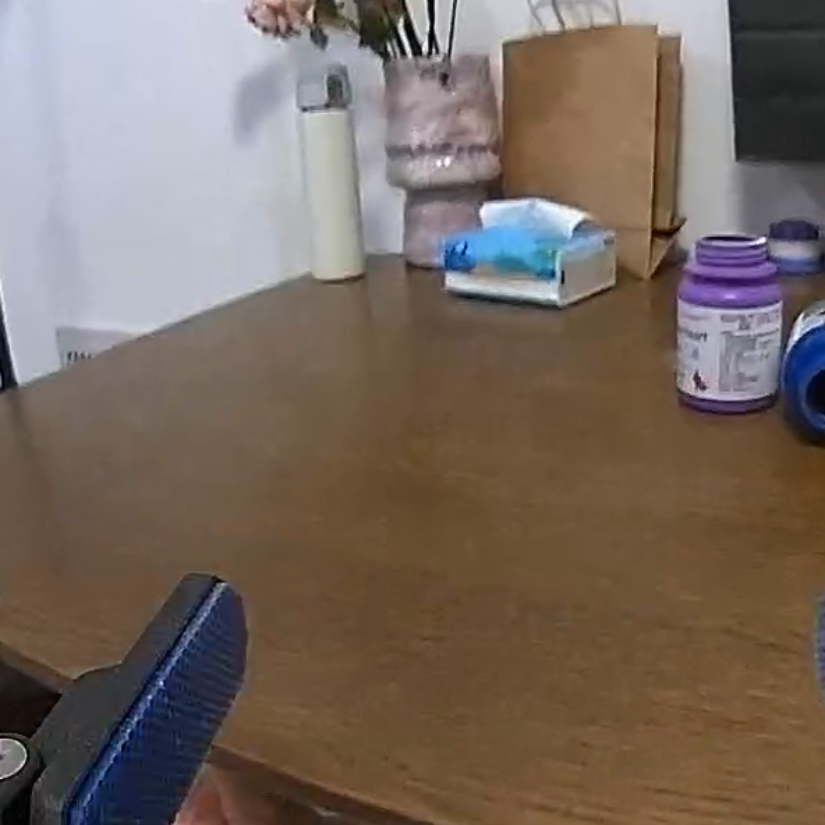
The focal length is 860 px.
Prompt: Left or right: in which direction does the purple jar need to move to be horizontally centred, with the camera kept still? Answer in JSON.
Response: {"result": "left"}

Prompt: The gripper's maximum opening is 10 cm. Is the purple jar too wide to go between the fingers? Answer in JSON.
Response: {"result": false}

